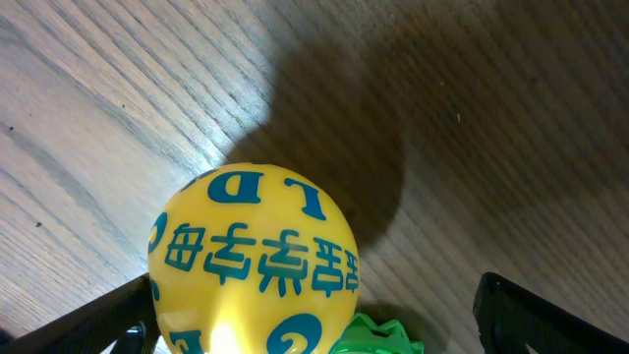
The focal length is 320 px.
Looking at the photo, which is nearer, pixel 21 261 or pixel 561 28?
pixel 561 28

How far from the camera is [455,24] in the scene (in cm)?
9.0

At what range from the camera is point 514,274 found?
120 mm

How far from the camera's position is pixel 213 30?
0.10 meters

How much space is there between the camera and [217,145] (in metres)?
0.12

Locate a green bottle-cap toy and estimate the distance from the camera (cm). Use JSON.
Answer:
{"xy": [378, 335], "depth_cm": 13.5}

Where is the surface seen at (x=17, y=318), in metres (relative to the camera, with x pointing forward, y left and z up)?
(0.192, 0.182, -0.085)

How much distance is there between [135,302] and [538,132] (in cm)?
12.6

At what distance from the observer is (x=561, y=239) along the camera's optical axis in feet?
0.36

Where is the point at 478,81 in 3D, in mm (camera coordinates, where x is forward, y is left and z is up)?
(95, -48, 29)

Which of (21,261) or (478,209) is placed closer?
(478,209)

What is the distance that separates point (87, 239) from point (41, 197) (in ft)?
0.09

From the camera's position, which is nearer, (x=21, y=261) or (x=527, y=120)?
(x=527, y=120)

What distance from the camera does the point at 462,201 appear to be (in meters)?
0.11

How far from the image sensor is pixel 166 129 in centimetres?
12.0

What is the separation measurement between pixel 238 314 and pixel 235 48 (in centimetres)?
8.0

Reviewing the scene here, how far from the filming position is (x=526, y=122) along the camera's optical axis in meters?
0.10

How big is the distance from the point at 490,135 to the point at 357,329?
9.1cm
